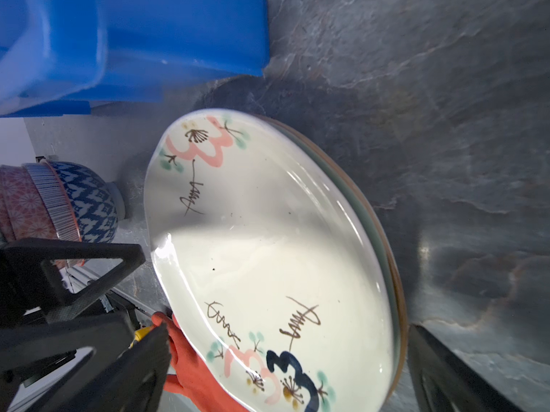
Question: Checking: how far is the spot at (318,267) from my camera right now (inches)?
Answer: 4.9 in

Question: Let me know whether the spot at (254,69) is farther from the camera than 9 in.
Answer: Nope

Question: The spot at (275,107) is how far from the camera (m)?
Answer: 0.140 m

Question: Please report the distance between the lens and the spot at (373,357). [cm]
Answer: 10.6 cm

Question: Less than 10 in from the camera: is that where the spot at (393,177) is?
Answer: Yep

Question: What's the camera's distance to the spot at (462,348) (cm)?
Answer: 11.0 cm

